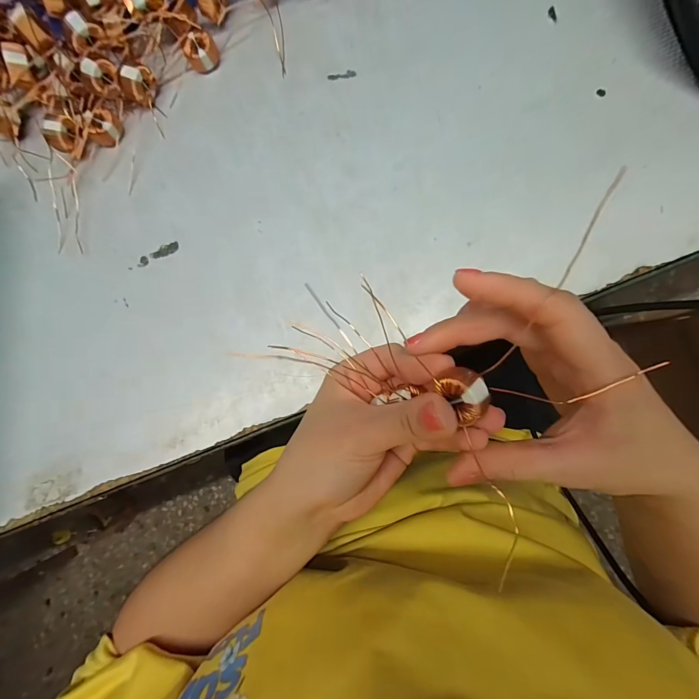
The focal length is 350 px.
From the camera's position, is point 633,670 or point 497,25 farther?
point 497,25

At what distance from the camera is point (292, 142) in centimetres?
26.4

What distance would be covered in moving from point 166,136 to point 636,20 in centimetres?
35.4

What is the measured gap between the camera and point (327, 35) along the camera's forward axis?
0.872 feet

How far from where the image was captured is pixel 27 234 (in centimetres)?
26.6

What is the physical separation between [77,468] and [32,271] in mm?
152

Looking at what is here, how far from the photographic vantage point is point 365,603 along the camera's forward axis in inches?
7.53

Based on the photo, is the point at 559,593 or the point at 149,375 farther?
the point at 149,375

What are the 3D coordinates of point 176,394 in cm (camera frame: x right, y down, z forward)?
(-12.4, 3.2, 24.9)

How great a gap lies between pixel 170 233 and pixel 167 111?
0.323 feet

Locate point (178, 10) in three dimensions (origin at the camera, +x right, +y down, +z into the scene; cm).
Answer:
(-12.5, -24.7, 25.3)

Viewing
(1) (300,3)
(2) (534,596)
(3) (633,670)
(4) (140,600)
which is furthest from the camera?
(1) (300,3)

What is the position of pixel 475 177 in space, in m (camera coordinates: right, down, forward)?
(0.090, -0.122, 0.248)

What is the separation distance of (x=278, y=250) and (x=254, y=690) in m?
0.248

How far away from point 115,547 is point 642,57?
52.23 inches

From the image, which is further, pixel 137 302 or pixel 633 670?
pixel 137 302

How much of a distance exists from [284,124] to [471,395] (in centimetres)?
24.7

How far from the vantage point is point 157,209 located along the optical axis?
0.866 feet

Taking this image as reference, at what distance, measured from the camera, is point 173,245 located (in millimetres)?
261

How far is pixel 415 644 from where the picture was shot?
0.175m

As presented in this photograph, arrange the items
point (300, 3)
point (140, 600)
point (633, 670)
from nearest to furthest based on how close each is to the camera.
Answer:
point (633, 670) → point (140, 600) → point (300, 3)

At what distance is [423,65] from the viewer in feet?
0.850

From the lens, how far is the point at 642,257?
0.759 feet
